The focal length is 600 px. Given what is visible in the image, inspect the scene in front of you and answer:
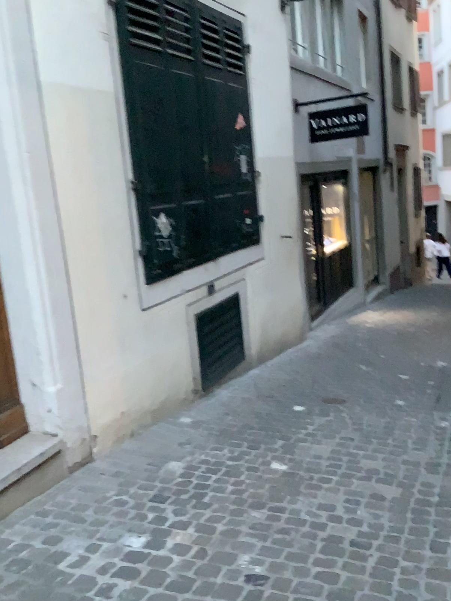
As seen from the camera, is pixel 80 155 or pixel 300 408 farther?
pixel 300 408

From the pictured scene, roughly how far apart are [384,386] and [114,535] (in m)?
2.85

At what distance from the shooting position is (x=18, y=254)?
121 inches

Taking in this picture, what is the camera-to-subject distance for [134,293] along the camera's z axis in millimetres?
3908

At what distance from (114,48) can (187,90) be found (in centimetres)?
97

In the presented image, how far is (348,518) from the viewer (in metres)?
2.72

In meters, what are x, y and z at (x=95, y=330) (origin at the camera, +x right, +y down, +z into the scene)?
(-0.76, 0.17, 3.50)

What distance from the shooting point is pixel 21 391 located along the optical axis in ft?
10.5

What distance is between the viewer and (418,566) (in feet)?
7.65

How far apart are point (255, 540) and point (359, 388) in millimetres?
2466

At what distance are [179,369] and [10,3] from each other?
260 centimetres

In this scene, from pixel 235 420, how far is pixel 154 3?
289 centimetres

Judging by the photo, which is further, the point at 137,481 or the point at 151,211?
the point at 151,211

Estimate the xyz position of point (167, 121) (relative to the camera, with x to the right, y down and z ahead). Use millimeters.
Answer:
(-409, -1273, 4248)

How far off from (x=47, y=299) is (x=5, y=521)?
1.09 m

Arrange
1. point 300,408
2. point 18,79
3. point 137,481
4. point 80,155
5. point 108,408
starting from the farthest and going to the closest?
point 300,408 > point 108,408 > point 80,155 > point 137,481 > point 18,79

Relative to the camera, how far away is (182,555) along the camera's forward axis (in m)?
2.44

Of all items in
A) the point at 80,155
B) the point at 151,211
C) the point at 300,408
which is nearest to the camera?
the point at 80,155

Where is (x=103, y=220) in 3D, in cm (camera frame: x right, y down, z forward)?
(-73, -48, 357)

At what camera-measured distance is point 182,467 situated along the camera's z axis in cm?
331

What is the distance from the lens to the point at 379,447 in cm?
358

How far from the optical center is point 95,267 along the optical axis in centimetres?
350
